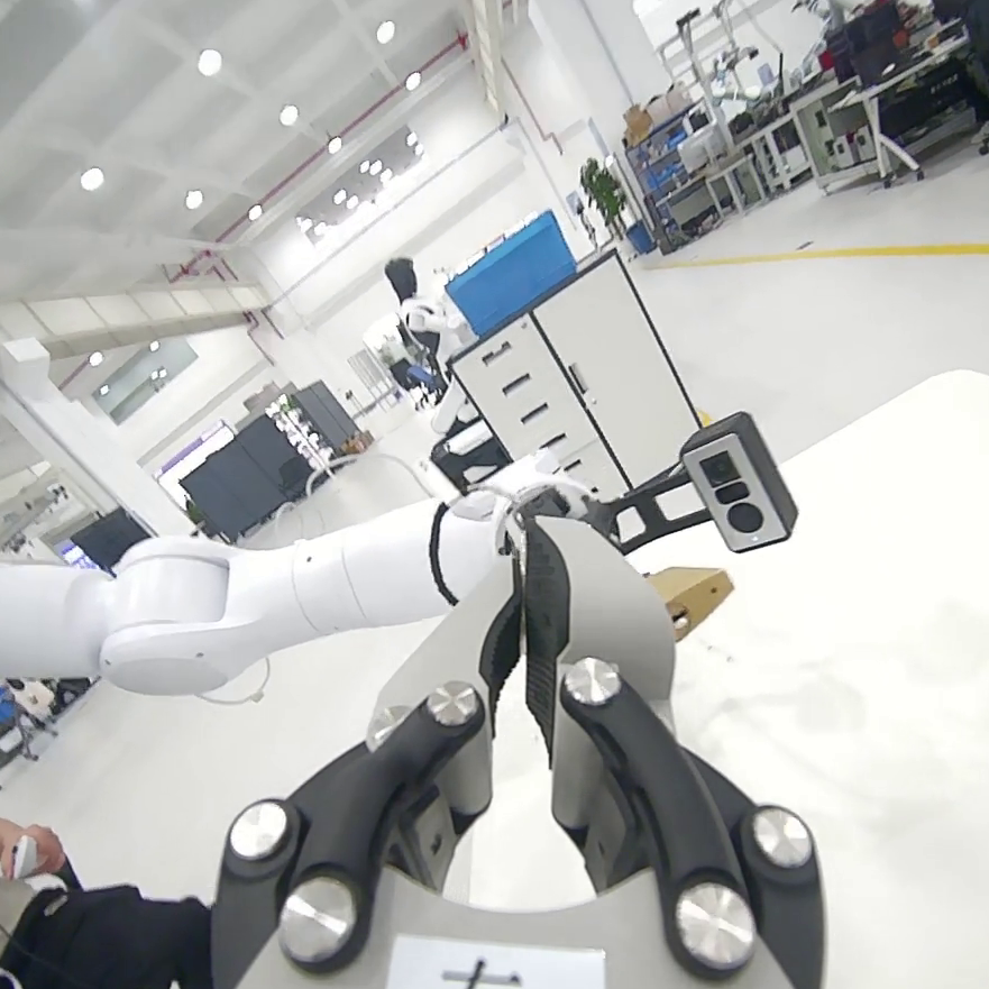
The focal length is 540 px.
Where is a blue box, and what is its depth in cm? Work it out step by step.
Location: (509, 271)
Edge pixels: (461, 313), (565, 239)
Size in pixels = √((565 - 461)² + (313 - 239)²) = 128 px
Real size ≈ 44.7 cm
Distance = focal length × real size / size in pixels = 540 × 44.7 / 128 = 188.6 cm
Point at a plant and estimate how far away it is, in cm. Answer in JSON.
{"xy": [603, 194], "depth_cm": 568.6}
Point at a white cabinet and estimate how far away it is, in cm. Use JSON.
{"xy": [585, 372], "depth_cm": 199.6}
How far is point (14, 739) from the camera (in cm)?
488.1
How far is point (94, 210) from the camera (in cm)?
427.8
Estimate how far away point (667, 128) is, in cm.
516.2
